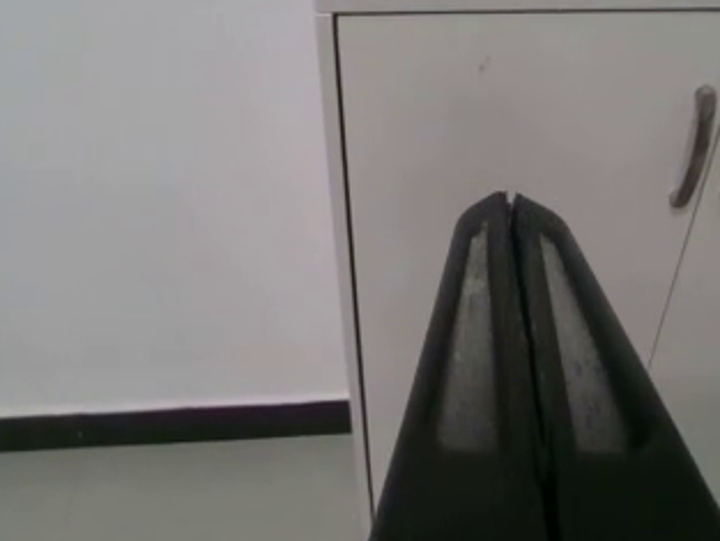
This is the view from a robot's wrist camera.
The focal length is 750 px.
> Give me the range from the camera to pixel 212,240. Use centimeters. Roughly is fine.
About 85 centimeters
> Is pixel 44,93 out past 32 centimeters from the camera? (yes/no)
Yes
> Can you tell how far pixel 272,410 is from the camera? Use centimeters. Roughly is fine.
About 104 centimeters
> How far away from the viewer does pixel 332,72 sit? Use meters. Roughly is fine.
About 0.40 meters
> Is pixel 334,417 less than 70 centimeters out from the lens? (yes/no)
No
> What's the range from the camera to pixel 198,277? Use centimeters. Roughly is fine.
About 88 centimeters
